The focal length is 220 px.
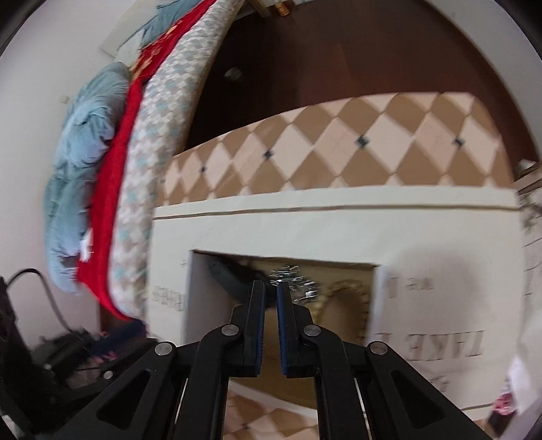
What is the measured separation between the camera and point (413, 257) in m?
0.170

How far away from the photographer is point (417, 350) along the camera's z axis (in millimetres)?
144

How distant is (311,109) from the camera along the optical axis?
10.14 inches

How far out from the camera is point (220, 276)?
0.204m

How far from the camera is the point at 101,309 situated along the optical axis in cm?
148.8

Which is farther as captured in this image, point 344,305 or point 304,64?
point 304,64

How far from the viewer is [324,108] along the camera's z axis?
0.818 feet

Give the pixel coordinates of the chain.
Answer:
[294, 280]

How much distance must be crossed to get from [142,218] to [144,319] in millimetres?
237

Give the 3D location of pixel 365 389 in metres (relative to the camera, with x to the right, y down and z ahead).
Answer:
(0.033, 0.059, 0.053)

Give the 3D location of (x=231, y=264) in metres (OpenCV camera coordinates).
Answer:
(-0.041, 0.046, 0.218)

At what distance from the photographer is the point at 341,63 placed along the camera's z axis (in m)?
0.772

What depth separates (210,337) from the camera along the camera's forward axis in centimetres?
7.1

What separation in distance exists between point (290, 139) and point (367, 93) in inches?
27.13

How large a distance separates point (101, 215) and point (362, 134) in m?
0.588

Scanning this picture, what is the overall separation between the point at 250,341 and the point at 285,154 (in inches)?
9.11

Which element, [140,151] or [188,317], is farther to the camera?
[140,151]

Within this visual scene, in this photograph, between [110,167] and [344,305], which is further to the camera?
[110,167]
